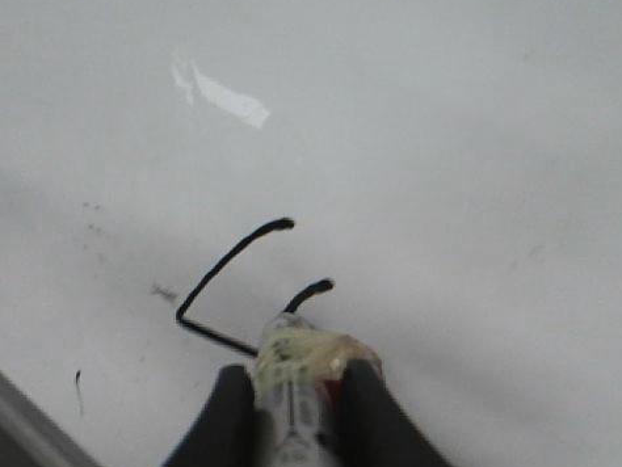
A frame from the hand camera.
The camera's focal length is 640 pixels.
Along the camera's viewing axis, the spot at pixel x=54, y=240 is 9.4 inches out.
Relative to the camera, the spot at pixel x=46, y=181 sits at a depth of 9.3 inches.
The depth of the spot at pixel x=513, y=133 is 6.5 inches.
